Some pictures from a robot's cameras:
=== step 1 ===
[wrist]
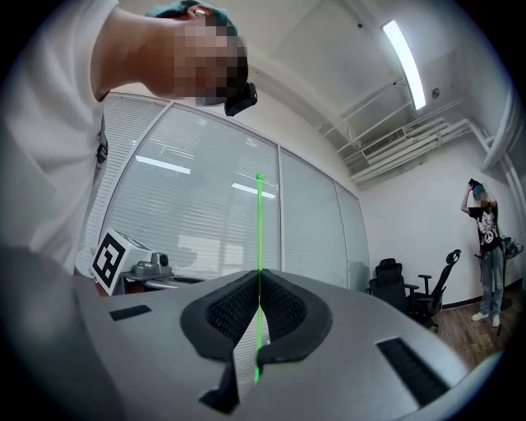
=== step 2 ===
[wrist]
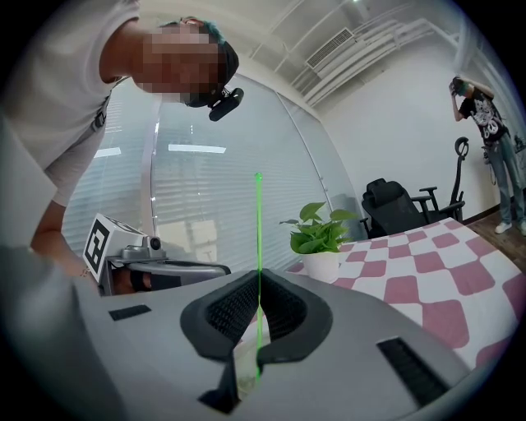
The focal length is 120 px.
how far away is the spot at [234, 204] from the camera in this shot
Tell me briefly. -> The spot at [234, 204] is at a depth of 47.4 centimetres.
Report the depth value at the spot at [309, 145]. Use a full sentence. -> The camera sees the spot at [309, 145] at a depth of 108.1 centimetres.
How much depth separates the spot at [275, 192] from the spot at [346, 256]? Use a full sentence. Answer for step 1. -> Along the depth axis, the spot at [346, 256] lies beyond the spot at [275, 192] by 32.2 centimetres.
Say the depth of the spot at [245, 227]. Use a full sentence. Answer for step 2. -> By my estimate, the spot at [245, 227] is 47.4 centimetres from the camera.
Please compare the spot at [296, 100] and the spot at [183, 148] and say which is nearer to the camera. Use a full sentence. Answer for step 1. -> Comparing the spot at [296, 100] and the spot at [183, 148], the smaller distance from the camera belongs to the spot at [183, 148].
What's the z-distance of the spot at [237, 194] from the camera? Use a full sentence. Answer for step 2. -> Relative to the camera, the spot at [237, 194] sits at a depth of 49.3 centimetres.
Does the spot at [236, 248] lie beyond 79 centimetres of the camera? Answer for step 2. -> Nope.
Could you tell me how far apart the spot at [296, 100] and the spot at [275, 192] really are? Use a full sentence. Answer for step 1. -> The real-world distance between the spot at [296, 100] and the spot at [275, 192] is approximately 174.1 centimetres.
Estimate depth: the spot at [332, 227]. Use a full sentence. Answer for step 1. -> The distance between the lens and the spot at [332, 227] is 130.0 centimetres.
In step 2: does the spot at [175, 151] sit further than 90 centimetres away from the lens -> Nope.
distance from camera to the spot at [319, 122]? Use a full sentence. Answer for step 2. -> The range from the camera to the spot at [319, 122] is 166.7 centimetres.
